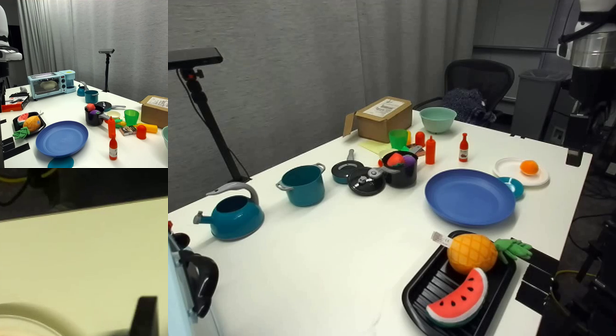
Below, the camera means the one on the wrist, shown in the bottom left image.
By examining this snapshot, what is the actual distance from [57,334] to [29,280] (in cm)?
6.4

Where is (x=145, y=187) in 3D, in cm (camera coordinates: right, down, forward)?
(16.8, -17.7, 116.2)

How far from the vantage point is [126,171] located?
1.174m

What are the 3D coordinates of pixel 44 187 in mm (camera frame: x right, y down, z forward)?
(-108, -186, 1285)

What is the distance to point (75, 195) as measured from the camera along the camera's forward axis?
123.9cm

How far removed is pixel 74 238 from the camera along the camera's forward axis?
0.439 metres

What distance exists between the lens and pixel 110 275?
0.432 metres

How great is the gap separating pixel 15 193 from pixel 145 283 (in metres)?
1.000

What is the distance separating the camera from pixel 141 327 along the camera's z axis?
0.427 feet

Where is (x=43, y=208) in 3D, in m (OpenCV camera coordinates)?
(-0.117, -0.131, 1.353)

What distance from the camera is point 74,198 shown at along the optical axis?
4.079 feet

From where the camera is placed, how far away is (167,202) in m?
0.403

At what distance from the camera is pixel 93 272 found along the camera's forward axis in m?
0.438

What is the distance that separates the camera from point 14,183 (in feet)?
4.454

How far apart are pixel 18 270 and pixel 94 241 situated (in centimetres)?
8.8

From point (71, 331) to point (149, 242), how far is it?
5.01 inches
